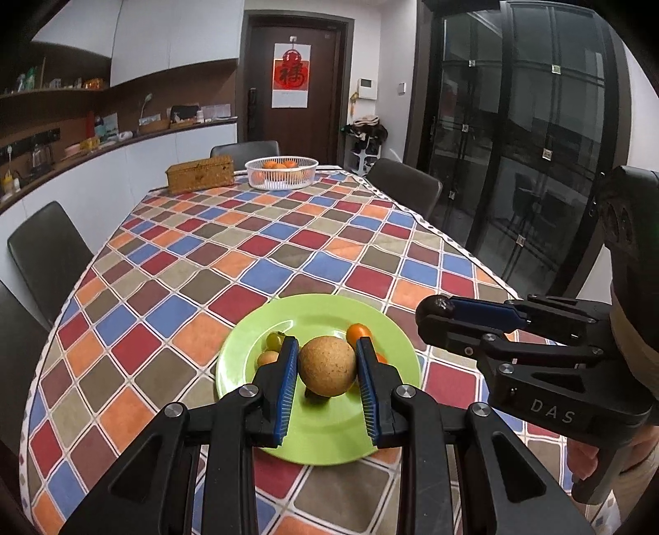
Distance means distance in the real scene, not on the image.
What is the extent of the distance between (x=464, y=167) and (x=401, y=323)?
61.69 inches

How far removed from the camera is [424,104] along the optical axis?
57.92 inches

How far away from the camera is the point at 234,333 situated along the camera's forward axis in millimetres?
279

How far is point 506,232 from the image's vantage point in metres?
1.16

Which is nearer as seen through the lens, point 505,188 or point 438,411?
point 438,411

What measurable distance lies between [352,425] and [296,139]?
244.4cm

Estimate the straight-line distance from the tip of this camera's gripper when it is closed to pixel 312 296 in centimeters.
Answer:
21.4

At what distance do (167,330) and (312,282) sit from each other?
23.4 centimetres

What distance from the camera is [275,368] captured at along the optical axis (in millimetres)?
92

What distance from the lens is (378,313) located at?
323 millimetres

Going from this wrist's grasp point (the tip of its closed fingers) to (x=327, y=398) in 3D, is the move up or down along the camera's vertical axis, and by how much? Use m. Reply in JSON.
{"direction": "down", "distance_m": 0.086}

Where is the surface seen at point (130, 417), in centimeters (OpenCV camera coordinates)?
(-21.7, 15.3, 18.6)

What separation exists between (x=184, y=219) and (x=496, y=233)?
1.53m

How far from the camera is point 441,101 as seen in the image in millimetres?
1378

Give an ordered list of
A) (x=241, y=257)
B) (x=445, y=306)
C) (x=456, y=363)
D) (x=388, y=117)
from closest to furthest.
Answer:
(x=445, y=306), (x=456, y=363), (x=241, y=257), (x=388, y=117)

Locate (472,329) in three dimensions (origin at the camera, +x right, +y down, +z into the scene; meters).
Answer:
(0.078, 0.026, 0.118)

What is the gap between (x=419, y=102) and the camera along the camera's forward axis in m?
1.47

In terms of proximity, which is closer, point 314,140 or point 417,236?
point 417,236

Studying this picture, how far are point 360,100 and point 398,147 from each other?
0.65m

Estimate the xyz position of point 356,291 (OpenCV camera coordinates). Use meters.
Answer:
(0.045, 0.017, 0.390)

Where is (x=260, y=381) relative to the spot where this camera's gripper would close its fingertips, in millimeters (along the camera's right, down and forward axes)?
(-24, 3, -45)

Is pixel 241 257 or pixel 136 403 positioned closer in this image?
pixel 136 403

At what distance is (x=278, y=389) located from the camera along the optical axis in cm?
8.1

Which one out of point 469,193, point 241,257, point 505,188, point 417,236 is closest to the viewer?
point 241,257

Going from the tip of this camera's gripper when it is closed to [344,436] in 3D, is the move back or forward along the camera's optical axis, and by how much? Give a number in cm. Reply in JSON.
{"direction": "forward", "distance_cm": 6.8}

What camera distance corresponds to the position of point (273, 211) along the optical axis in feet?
2.09

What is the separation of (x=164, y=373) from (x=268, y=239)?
0.34 m
